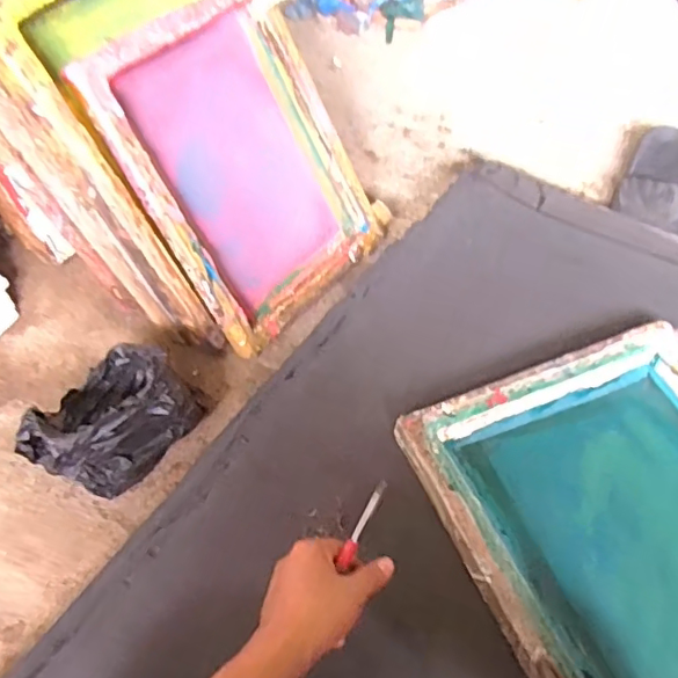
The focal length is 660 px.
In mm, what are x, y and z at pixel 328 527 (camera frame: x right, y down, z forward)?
(-11, 194, 667)

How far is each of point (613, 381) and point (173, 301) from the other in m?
0.532

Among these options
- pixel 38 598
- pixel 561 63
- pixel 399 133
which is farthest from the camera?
pixel 561 63

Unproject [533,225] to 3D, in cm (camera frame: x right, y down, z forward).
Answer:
(26.9, -15.7, 93.0)

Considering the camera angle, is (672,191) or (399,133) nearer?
(672,191)

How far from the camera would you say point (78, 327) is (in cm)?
87.6

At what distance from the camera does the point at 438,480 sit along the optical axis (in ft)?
2.190

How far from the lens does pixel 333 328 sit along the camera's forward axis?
784 millimetres

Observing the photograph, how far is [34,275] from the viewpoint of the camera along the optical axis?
929 mm

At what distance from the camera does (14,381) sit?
0.838 metres

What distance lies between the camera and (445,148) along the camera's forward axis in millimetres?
1110

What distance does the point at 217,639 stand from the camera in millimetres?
605

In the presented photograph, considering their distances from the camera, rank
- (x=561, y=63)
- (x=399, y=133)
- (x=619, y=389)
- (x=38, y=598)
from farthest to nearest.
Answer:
(x=561, y=63) > (x=399, y=133) > (x=619, y=389) > (x=38, y=598)

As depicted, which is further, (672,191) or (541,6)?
(541,6)

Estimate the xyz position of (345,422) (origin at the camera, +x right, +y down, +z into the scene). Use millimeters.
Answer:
(7, 93, 728)

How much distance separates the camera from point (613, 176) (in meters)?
1.083

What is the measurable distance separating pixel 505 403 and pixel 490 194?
362mm

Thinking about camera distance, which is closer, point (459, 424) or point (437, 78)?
point (459, 424)

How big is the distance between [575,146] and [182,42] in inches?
26.71

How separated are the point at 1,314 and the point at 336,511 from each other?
21.68 inches

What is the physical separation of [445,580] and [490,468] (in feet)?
0.425

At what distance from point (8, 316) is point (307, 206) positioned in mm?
444

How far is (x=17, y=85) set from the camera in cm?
63.6
